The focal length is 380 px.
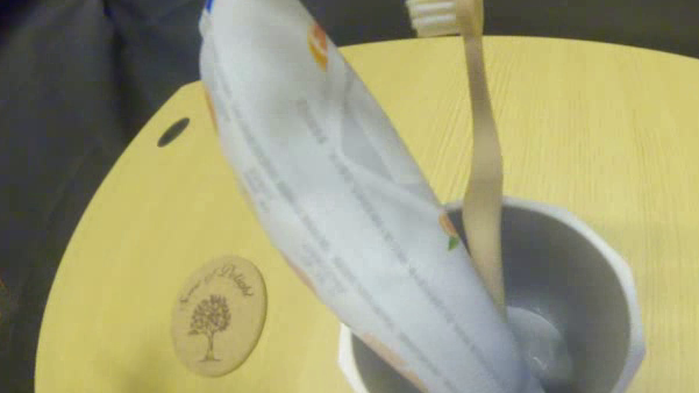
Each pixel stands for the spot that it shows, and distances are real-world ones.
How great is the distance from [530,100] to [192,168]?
0.346 meters

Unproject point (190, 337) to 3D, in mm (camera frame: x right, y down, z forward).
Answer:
(-126, 102, 239)

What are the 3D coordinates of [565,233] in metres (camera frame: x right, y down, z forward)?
(0.062, 0.011, 0.094)

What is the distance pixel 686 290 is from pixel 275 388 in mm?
247

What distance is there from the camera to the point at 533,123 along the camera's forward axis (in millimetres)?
254

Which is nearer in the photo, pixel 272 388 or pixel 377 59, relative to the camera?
pixel 272 388

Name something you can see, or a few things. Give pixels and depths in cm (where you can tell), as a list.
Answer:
- grey-white faceted cup (604, 304)
- round cork coaster (219, 315): 24.0 cm
- toothpaste (330, 188)
- toothbrush (482, 154)

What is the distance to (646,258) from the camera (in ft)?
0.502

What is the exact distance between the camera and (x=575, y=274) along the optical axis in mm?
101

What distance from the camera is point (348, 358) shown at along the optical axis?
89 millimetres

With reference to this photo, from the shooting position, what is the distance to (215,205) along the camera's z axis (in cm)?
32.6

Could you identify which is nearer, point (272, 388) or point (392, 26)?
point (272, 388)

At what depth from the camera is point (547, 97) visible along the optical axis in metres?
0.271

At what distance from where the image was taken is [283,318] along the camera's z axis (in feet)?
0.728

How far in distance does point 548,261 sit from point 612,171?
0.141m

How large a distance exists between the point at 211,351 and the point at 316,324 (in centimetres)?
8.6

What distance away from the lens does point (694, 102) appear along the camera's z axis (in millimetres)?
215

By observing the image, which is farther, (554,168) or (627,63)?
(627,63)
